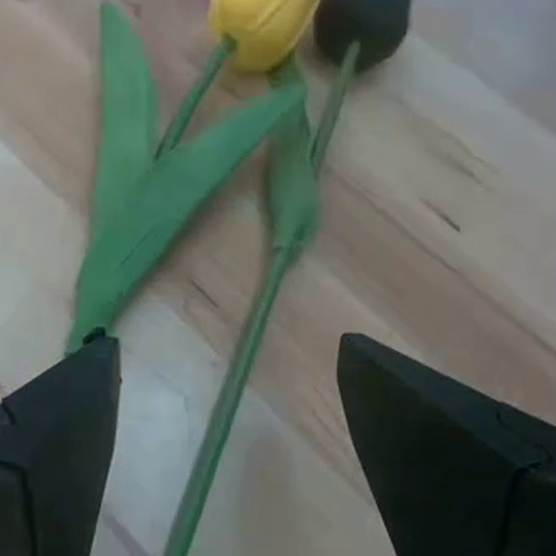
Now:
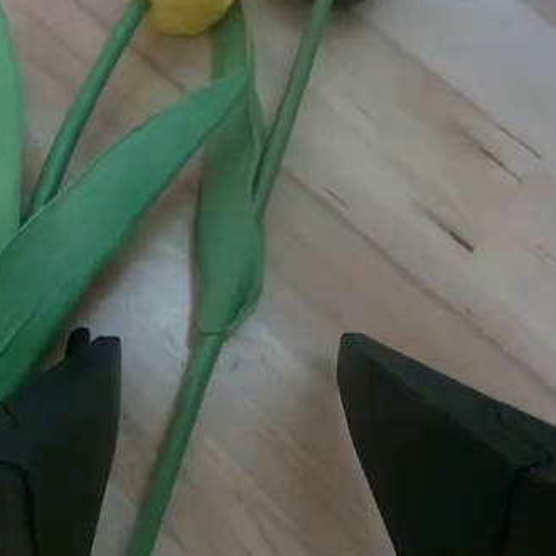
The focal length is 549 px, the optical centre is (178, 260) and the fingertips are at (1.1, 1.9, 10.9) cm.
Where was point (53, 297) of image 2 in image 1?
[171, 215]
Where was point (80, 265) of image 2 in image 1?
[198, 188]
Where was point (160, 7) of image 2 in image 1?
[245, 44]
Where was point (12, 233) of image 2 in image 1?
[150, 166]
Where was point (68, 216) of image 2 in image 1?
[190, 157]
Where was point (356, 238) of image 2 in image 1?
[379, 214]
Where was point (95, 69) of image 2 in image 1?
[197, 84]
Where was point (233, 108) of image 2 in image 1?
[290, 115]
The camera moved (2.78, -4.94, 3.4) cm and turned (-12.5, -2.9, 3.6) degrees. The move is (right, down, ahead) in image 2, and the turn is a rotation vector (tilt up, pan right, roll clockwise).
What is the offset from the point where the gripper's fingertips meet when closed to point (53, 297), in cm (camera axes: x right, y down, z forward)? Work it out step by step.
Match in image 1: (171, 215)
Lens distortion: small
Corrected for the turn = (171, 215) rotated by (12.5, 2.9, -3.6) degrees = (192, 90)
Disparity in y = 90 − 297 = -207 px
Pixels from centre = 90 − 260 = -170 px
Depth = (focal length × move down − pixels from centre × move ahead) ÷ disparity = (549 × (-4.94) − (-170) × 3.4) ÷ (-207) = (-2712.06 − (-578)) ÷ (-207) = -2134.06 ÷ (-207) = 10.3 cm
Right of the camera = (x − centre x) × depth ÷ focal length = (53 − 178) × 10.3 ÷ 549 = -2.3 cm
Down from the camera = (y − centre y) × depth ÷ focal length = (297 − 260) × 10.3 ÷ 549 = 0.7 cm
From the fingertips = (right, down, depth) − fingertips = (-2.3, 0.7, 10.3) − (1.1, 1.9, 10.9) = (-3.4, -1.2, -0.6) cm
Between the fingers? maybe
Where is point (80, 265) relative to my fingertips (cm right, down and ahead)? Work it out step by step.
Match in image 1: (198, 188)
Lens distortion: small
Corrected for the turn = (198, 188) rotated by (12.5, 2.9, -3.6) degrees = (219, 58)
Disparity in y = 58 − 265 = -207 px
Pixels from centre = 58 − 260 = -202 px
Depth = (focal length × move down − pixels from centre × move ahead) ÷ disparity = (549 × (-4.94) − (-202) × 3.4) ÷ (-207) = (-2712.06 − (-686.8)) ÷ (-207) = -2025.26 ÷ (-207) = 9.8 cm
Right of the camera = (x − centre x) × depth ÷ focal length = (80 − 178) × 9.8 ÷ 549 = -1.7 cm
Down from the camera = (y − centre y) × depth ÷ focal length = (265 − 260) × 9.8 ÷ 549 = 0.1 cm
From the fingertips = (right, down, depth) − fingertips = (-1.7, 0.1, 9.8) − (1.1, 1.9, 10.9) = (-2.8, -1.8, -1.1) cm
Between the fingers? no
